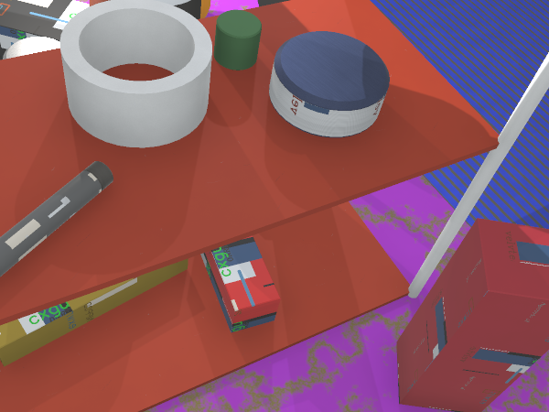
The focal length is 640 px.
farther item, the box located at (491,315) vs the point at (409,43): The point at (409,43)
line length the can located at (328,84) to the point at (409,43): 141 mm
distance camera to the can located at (328,84): 452 mm
farther one between the point at (141,361) and the cylinder located at (237,39): The point at (141,361)
distance between the point at (468,294) and the cylinder located at (237,39): 251 mm
farthest of the point at (215,280) and the point at (308,120): The point at (215,280)
line length the box located at (491,315) to the point at (308,120): 189 mm
more distant: the point at (62,395) or the point at (468,294): The point at (62,395)
